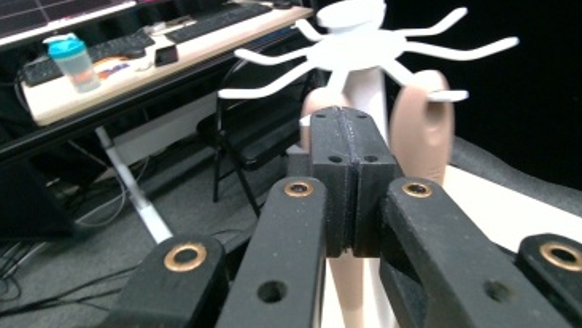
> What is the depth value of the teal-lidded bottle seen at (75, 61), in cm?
roughly 99.1 cm
